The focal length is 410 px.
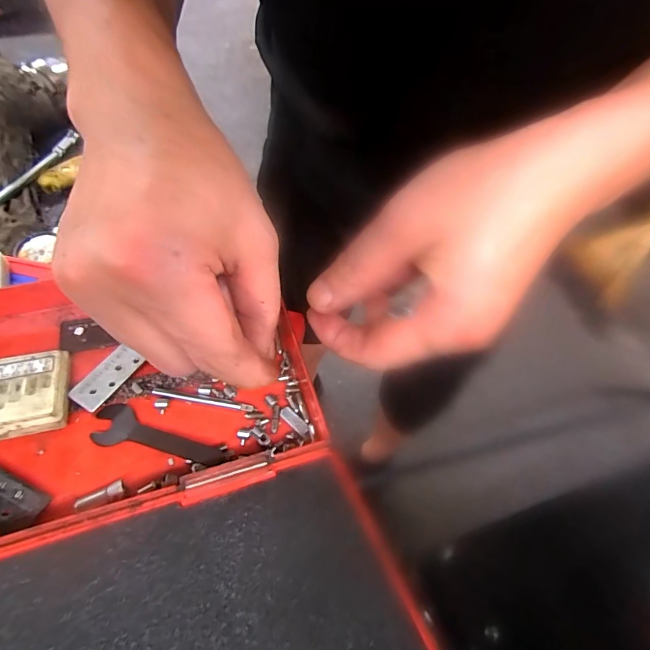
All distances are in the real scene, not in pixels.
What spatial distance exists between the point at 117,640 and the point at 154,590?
15 millimetres

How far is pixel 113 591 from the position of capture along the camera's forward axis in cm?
13.7

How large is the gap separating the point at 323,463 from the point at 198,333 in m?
0.078

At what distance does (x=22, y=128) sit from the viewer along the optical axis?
1.346 feet

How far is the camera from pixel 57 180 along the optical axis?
411 millimetres

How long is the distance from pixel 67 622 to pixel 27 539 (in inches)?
1.77

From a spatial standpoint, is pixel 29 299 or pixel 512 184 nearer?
pixel 512 184

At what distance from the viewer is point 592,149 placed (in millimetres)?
169

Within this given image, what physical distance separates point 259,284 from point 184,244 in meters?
0.049

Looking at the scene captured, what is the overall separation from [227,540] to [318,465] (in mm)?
47

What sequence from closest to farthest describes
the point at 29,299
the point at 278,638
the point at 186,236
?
1. the point at 278,638
2. the point at 186,236
3. the point at 29,299

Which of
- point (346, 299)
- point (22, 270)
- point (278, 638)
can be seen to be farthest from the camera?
point (22, 270)

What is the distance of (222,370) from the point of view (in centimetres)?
17.1

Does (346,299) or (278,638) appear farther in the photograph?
(346,299)

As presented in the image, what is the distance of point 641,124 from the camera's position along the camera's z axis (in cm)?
16.8

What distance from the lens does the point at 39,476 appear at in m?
0.187

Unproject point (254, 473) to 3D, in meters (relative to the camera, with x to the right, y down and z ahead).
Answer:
(-0.030, 0.064, 0.176)

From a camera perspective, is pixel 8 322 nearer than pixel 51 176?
Yes

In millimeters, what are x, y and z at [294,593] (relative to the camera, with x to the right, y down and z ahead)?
(-9, 85, 129)

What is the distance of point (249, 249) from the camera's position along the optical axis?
7.09 inches

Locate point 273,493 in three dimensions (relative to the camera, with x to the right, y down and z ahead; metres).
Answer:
(-0.021, 0.069, 0.167)

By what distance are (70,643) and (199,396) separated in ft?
0.355

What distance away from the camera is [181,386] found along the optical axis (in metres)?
0.218
